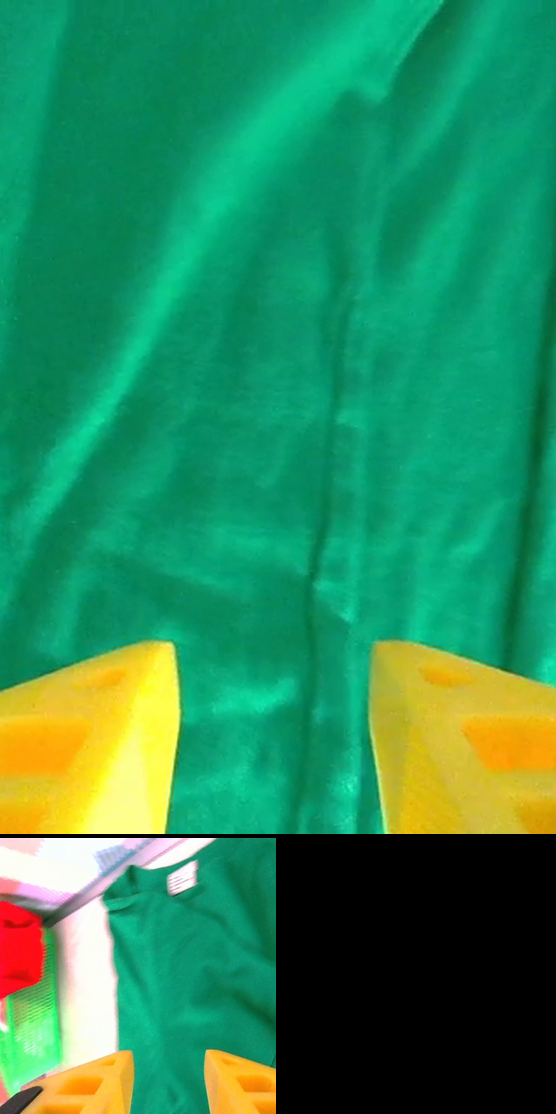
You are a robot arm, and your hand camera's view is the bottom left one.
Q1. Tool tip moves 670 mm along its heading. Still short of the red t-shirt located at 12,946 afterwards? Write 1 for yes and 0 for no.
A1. 0

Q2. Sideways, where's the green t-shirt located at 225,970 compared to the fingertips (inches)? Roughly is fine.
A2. right: 2 in

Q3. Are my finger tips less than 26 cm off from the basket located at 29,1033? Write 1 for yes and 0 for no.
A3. 0

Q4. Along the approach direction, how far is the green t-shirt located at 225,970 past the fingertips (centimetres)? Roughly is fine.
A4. 10 cm

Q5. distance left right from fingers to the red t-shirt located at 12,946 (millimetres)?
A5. left: 260 mm

